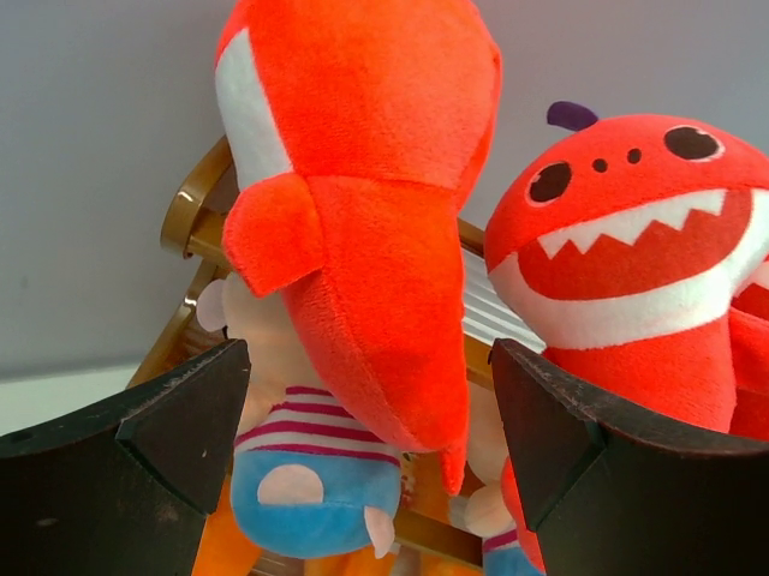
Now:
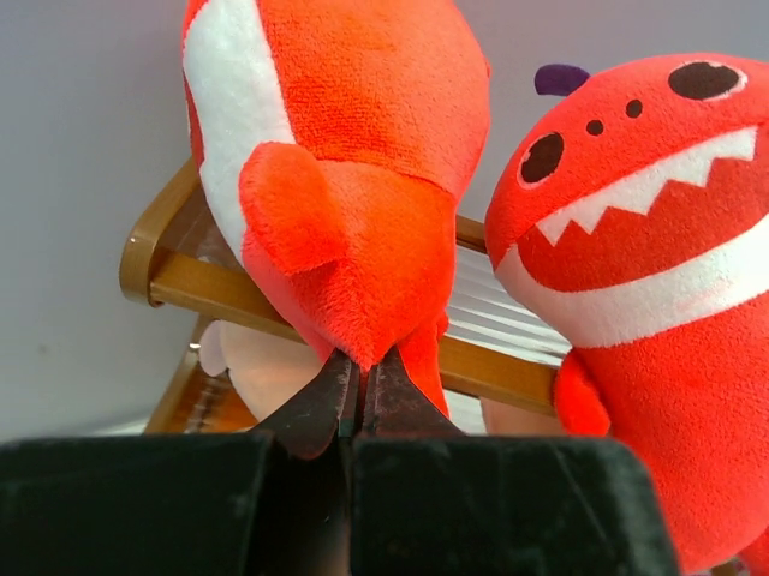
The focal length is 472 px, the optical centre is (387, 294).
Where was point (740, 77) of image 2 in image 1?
[719, 147]
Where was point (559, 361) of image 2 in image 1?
hidden
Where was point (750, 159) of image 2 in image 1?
[717, 214]
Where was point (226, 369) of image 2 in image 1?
[224, 326]
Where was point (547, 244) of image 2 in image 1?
[545, 256]
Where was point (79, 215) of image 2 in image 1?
[99, 157]
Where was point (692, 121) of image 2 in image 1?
[678, 176]
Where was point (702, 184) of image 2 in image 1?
[678, 228]
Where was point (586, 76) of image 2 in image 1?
[596, 118]
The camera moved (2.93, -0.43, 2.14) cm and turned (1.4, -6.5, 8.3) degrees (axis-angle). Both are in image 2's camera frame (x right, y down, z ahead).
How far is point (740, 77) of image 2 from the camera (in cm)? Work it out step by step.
Same point in image 1: (719, 147)
Lens distortion: small
Corrected for the turn = (719, 147) rotated by (-1.4, 6.5, -8.3) degrees = (776, 93)
Parallax in x = 776 - 740 = 36 px
Pixels from centre = 776 - 387 = 389 px
Depth = (focal length * move right - pixels from centre * move ahead) / parallax = (472 * 2.93 - 389 * 2.14) / 36 = (1382.96 - 832.46) / 36 = 550.5 / 36 = 15.3 cm
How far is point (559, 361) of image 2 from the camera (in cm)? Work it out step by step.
Same point in image 1: hidden, so can't triangulate
Estimated depth: about 20.5 cm
